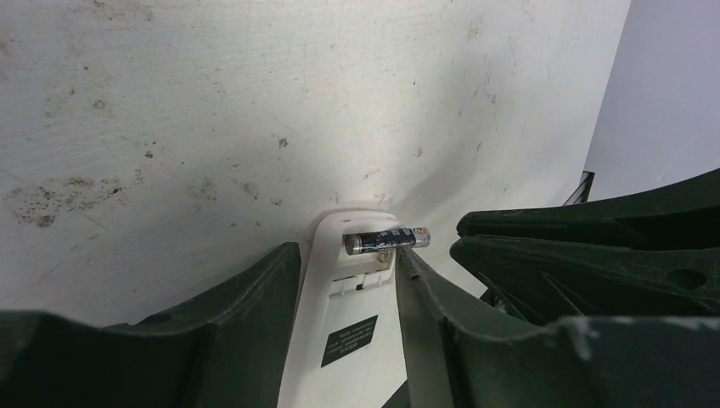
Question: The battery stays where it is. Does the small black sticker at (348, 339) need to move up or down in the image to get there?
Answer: up

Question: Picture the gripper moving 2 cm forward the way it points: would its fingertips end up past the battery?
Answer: yes

